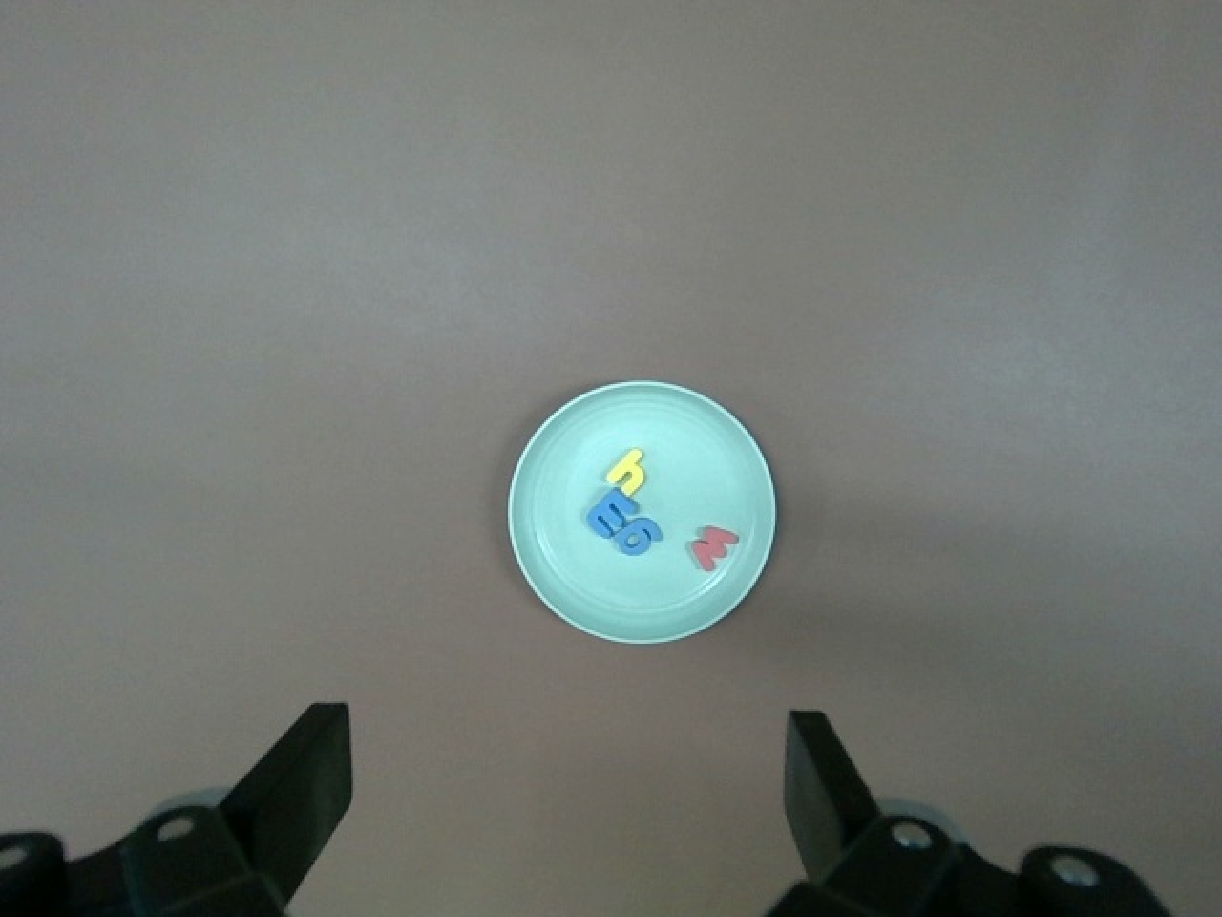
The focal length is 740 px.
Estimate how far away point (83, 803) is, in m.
0.611
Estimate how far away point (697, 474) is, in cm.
57.3
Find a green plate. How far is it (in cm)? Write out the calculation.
Position in the image: (707, 469)
Edges: (508, 512), (774, 512)
Apparent size = 774 − 508 = 266 px
Actual size ≈ 19.9 cm
Distance from the camera = focal length × actual size ÷ apparent size = 740 × 19.9 ÷ 266 = 55.4 cm
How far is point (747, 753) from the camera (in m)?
0.604
